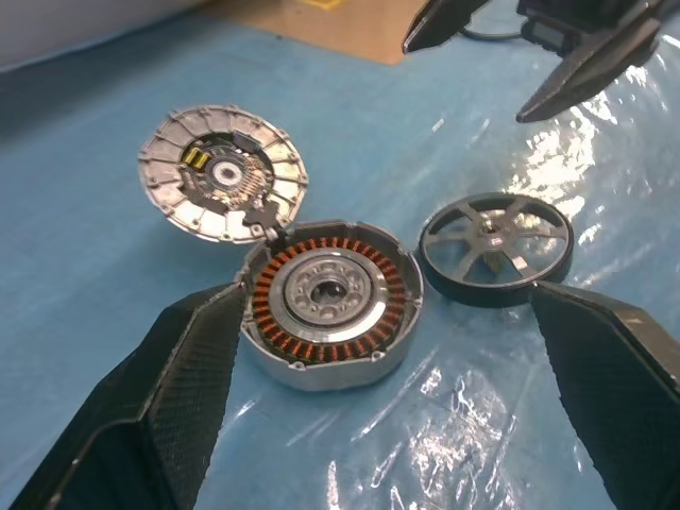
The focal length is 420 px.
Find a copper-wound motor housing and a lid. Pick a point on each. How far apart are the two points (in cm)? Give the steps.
Copper-wound motor housing: pixel (334, 305), depth ≈ 20.3 cm
Lid: pixel (223, 172), depth ≈ 24.3 cm
Difference across the image ≈ 9.8 cm
Depth difference = 24.3 - 20.3 = 4.0 cm
Straight-line distance = sqrt(difference across the image^2 + depth difference^2) = sqrt(9.8^2 + 4.0^2) = 10.6 cm
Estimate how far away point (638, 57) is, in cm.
18.2
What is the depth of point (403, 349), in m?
0.200
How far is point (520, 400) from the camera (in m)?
0.206
